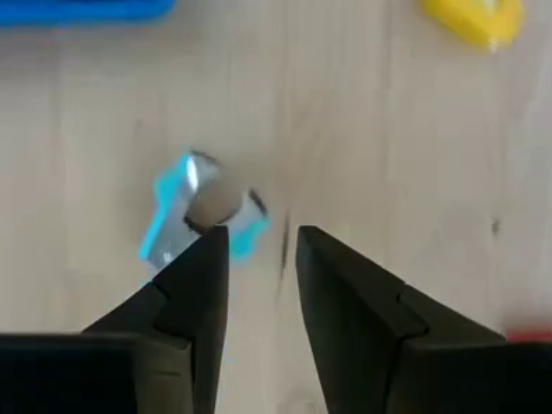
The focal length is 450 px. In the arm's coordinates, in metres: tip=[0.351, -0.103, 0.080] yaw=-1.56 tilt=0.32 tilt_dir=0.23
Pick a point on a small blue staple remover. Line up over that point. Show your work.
Small blue staple remover: pixel (175, 210)
Spot straight below the gripper: (258, 204)
Error right in the picture ≈ -0.036 m
Error up in the picture ≈ -0.003 m
Picture right, in the arm's axes = (cos(yaw), sin(yaw)) = (cos(-1.56), sin(-1.56)) = (0.011, -1.000)
Picture up, in the arm's axes = (-sin(yaw), cos(yaw)) = (1.000, 0.011)
Move = error right * picture right + error up * picture up = -0.036 * (0.011, -1.000) + (-0.003) * (1.000, 0.011) = (-0.003, 0.036) m
New position = tip + move = (0.351, -0.103) + (-0.003, 0.036) = (0.348, -0.067) m
Length of the move = sqrt((-0.003)^2 + 0.036^2) = 0.036 m
Lined up to begin with (within 0.02 m)? 0.036 >= 0.02, so no
